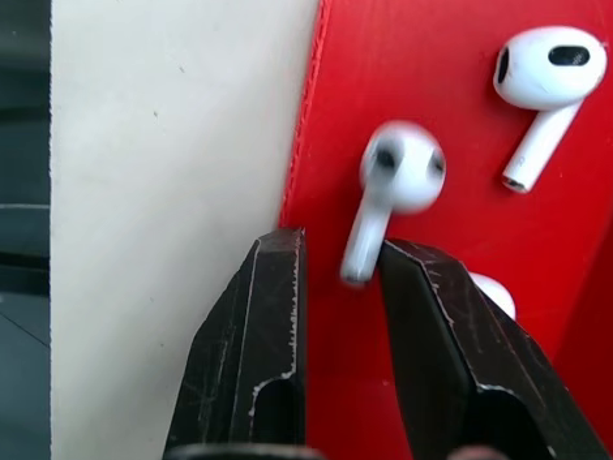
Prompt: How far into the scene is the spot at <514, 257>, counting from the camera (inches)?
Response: Roughly 4.4 in

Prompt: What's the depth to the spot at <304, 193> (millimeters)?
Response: Roughly 105 mm

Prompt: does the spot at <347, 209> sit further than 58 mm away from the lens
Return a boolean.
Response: True

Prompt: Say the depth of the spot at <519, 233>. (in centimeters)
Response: Roughly 11.0 cm

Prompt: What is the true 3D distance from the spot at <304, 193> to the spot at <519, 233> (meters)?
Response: Roughly 0.047 m

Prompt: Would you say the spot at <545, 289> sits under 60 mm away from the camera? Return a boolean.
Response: False

